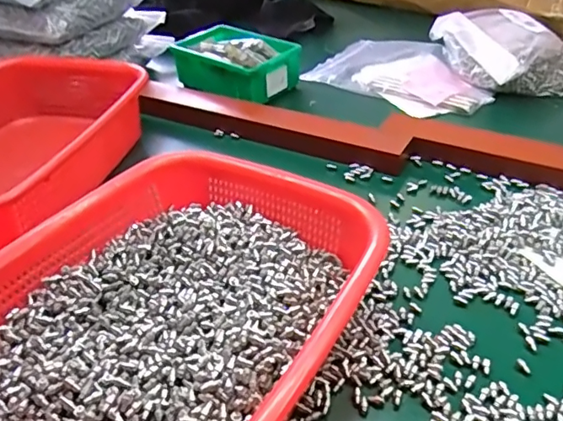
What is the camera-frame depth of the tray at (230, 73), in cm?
69.5
